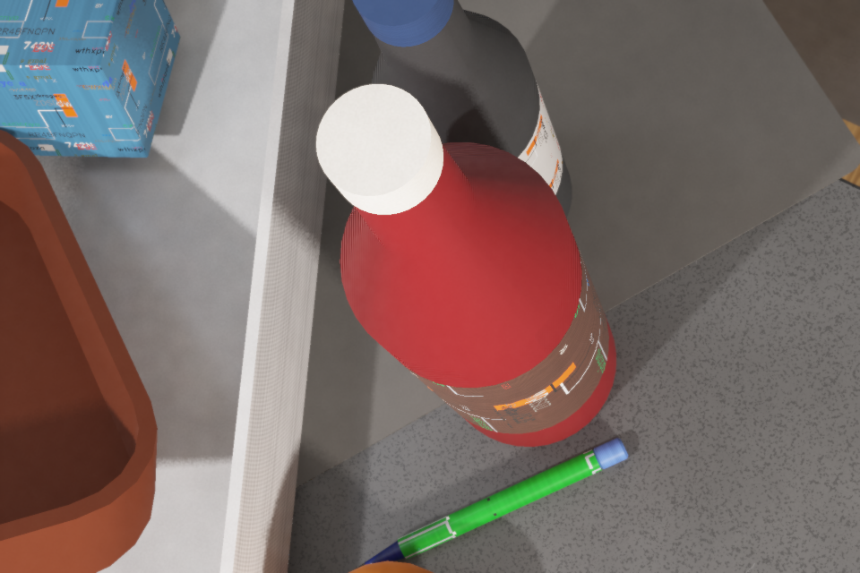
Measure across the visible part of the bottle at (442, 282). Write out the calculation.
Actual size: about 7.5 cm
Edges: (384, 348), (539, 174)
Size in pixels = sqrt((539 - 384)^2 + (348 - 174)^2) = 233 px
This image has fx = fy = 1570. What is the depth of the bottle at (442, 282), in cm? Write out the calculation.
Depth = focal length * actual size / size in pixels = 1570 * 7.5 / 233 = 50.5 cm
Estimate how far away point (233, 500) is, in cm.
61.8
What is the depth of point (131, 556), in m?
0.696
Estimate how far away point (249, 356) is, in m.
0.631
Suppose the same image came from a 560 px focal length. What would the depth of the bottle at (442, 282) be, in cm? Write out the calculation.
Depth = focal length * actual size / size in pixels = 560 * 7.5 / 233 = 18.0 cm
